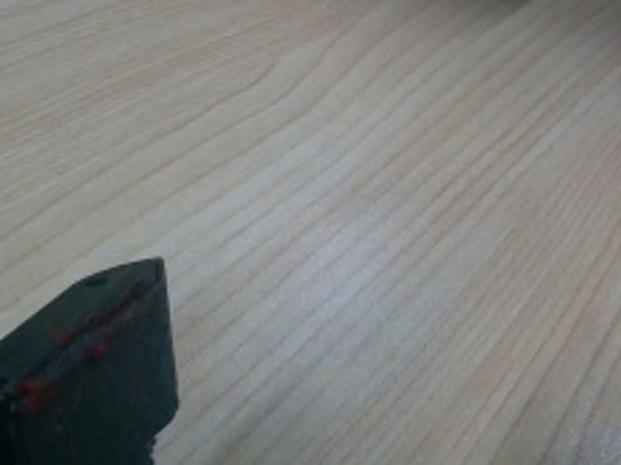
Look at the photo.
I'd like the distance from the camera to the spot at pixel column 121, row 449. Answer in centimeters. About 8 cm.
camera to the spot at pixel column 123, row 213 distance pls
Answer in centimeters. I'd estimate 15 cm.
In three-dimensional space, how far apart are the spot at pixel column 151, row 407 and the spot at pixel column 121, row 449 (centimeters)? My estimate is 1 cm.
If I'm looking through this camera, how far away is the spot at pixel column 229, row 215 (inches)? About 6 in.
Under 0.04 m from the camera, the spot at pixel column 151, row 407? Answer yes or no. no
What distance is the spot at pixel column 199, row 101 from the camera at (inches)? 7 in from the camera.
